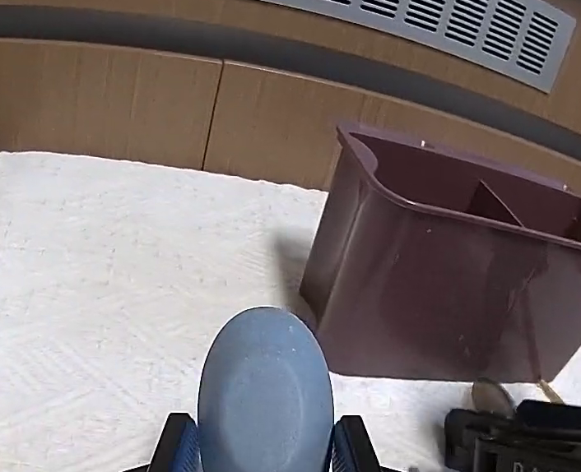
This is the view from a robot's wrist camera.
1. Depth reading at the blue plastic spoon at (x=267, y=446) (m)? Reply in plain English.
The blue plastic spoon at (x=267, y=446) sits about 0.105 m away.
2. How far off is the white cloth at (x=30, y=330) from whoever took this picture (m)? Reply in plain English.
Around 0.220 m.
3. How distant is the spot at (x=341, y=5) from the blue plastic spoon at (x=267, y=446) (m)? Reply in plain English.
Looks like 0.346 m.
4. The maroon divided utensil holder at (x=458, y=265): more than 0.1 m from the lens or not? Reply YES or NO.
YES
